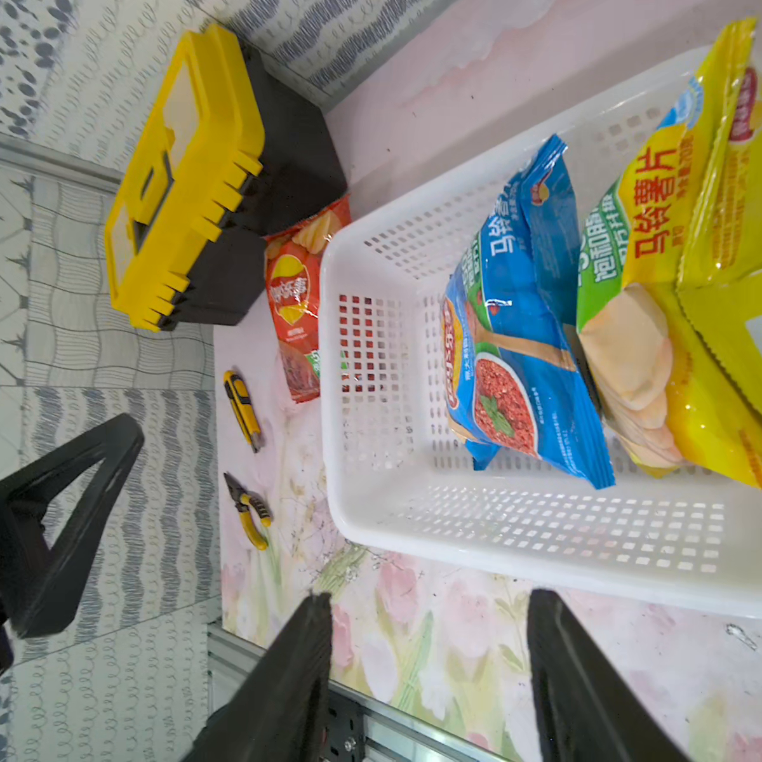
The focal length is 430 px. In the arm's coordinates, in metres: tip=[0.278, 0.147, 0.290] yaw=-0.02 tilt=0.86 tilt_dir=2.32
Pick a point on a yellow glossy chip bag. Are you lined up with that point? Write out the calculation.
Yellow glossy chip bag: pixel (745, 317)
Where the gripper would land, going straight down: (667, 488)
Offset right in the image ≈ 0.055 m
Offset up in the image ≈ 0.078 m
Image right, in the arm's axes = (cos(yaw), sin(yaw)) = (cos(-0.02), sin(-0.02)) = (1.000, -0.020)
Image up, in the arm's axes = (-sin(yaw), cos(yaw)) = (0.020, 1.000)
Move = offset right × image right + offset up × image up = 0.055 × (1.000, -0.020) + 0.078 × (0.020, 1.000) = (0.057, 0.077) m
New position = tip + move = (0.278, 0.147) + (0.057, 0.077) = (0.335, 0.224) m
Distance to move = √(0.057² + 0.077²) = 0.096 m
Lined up (within 0.02 m)? 0.096 ≥ 0.02, so no
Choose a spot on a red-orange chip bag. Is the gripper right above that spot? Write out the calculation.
Red-orange chip bag: pixel (300, 304)
Where the gripper would land, going straight down: (667, 488)
Offset right in the image ≈ -0.344 m
Offset up in the image ≈ 0.164 m
Image right, in the arm's axes = (cos(yaw), sin(yaw)) = (cos(-0.02), sin(-0.02)) = (1.000, -0.020)
Image up, in the arm's axes = (-sin(yaw), cos(yaw)) = (0.020, 1.000)
Move = offset right × image right + offset up × image up = -0.344 × (1.000, -0.020) + 0.164 × (0.020, 1.000) = (-0.341, 0.171) m
New position = tip + move = (0.278, 0.147) + (-0.341, 0.171) = (-0.063, 0.318) m
Distance to move = √((-0.341)² + 0.171²) = 0.381 m
Lined up (within 0.02 m)? 0.381 ≥ 0.02, so no
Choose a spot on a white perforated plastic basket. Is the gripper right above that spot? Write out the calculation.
White perforated plastic basket: pixel (548, 528)
Where the gripper would land, going straight down: (667, 488)
Offset right in the image ≈ -0.065 m
Offset up in the image ≈ -0.026 m
Image right, in the arm's axes = (cos(yaw), sin(yaw)) = (cos(-0.02), sin(-0.02)) = (1.000, -0.020)
Image up, in the arm's axes = (-sin(yaw), cos(yaw)) = (0.020, 1.000)
Move = offset right × image right + offset up × image up = -0.065 × (1.000, -0.020) + (-0.026) × (0.020, 1.000) = (-0.066, -0.025) m
New position = tip + move = (0.278, 0.147) + (-0.066, -0.025) = (0.212, 0.122) m
Distance to move = √((-0.066)² + (-0.025)²) = 0.071 m
Lined up (within 0.02 m)? 0.071 ≥ 0.02, so no
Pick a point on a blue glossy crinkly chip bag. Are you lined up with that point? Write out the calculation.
Blue glossy crinkly chip bag: pixel (521, 342)
Where the gripper would land, going straight down: (667, 488)
Offset right in the image ≈ -0.032 m
Offset up in the image ≈ 0.077 m
Image right, in the arm's axes = (cos(yaw), sin(yaw)) = (cos(-0.02), sin(-0.02)) = (1.000, -0.020)
Image up, in the arm's axes = (-sin(yaw), cos(yaw)) = (0.020, 1.000)
Move = offset right × image right + offset up × image up = -0.032 × (1.000, -0.020) + 0.077 × (0.020, 1.000) = (-0.030, 0.078) m
New position = tip + move = (0.278, 0.147) + (-0.030, 0.078) = (0.248, 0.225) m
Distance to move = √((-0.030)² + 0.078²) = 0.084 m
Lined up (within 0.02 m)? 0.084 ≥ 0.02, so no
